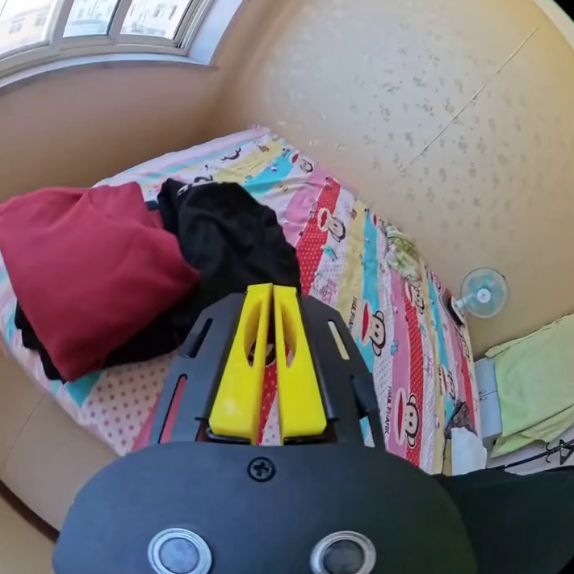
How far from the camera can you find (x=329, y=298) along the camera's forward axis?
2.712 feet

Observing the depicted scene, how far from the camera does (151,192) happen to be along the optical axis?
2.050 feet

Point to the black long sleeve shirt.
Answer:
[228,236]

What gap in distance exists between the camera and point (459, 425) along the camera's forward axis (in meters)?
0.90

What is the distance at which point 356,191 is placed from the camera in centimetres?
158.7

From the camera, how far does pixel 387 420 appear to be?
67.9 cm

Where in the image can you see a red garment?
(90,261)

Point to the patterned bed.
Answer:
[397,317]

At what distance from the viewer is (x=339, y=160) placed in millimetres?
1469
